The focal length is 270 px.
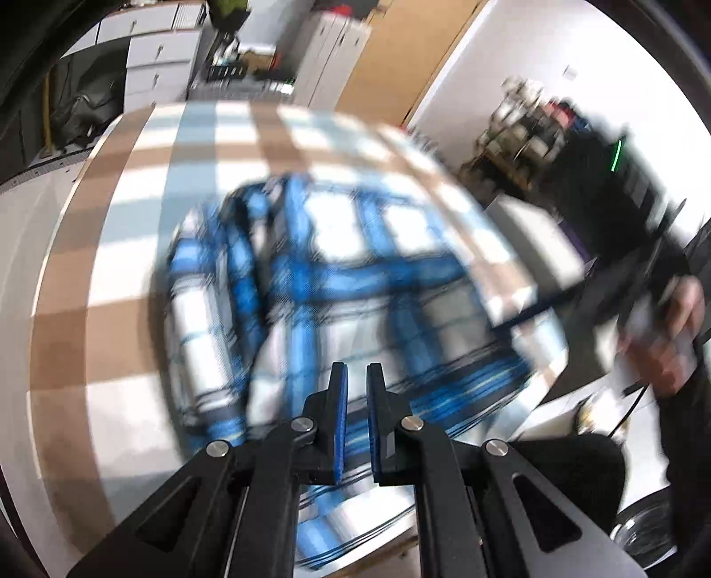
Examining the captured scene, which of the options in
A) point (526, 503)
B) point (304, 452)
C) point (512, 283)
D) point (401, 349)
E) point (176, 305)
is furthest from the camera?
point (512, 283)

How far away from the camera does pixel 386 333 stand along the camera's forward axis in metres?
0.22

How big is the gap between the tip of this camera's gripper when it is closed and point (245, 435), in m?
0.08

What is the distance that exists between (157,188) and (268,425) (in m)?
0.27

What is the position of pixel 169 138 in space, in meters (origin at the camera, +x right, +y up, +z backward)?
(-0.268, 0.240, -0.275)

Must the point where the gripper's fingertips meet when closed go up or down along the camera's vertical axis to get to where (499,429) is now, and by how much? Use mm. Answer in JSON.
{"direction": "down", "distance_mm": 94}

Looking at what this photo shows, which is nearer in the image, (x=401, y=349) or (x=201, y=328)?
(x=201, y=328)

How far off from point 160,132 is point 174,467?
0.43 m

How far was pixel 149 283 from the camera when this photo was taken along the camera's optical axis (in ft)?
0.58

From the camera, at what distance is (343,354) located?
195 mm

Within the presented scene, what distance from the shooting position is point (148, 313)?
0.17 m

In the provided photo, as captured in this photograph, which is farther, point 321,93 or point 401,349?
point 321,93

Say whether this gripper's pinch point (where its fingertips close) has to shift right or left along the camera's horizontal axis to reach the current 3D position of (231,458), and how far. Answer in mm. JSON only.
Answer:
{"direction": "left", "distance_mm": 35}

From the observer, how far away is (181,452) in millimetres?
132

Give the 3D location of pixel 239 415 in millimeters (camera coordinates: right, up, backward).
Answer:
(-71, -69, -150)

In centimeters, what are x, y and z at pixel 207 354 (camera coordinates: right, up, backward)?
(-8.8, -3.1, -14.6)

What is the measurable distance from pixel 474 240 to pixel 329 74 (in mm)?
1168

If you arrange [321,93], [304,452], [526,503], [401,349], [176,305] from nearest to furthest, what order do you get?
1. [526,503]
2. [304,452]
3. [176,305]
4. [401,349]
5. [321,93]

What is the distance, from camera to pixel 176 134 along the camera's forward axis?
0.929ft

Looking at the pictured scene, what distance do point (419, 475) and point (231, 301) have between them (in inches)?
6.26

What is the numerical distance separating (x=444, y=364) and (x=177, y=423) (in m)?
0.21

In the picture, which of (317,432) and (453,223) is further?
(453,223)

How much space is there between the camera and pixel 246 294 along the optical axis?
17.8cm

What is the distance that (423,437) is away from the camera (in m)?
0.07

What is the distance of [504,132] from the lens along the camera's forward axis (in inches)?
41.11

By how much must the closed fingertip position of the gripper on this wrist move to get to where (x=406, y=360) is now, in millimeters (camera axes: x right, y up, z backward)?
(42, -11, -84)

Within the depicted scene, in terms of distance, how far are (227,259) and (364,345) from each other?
12.2 centimetres
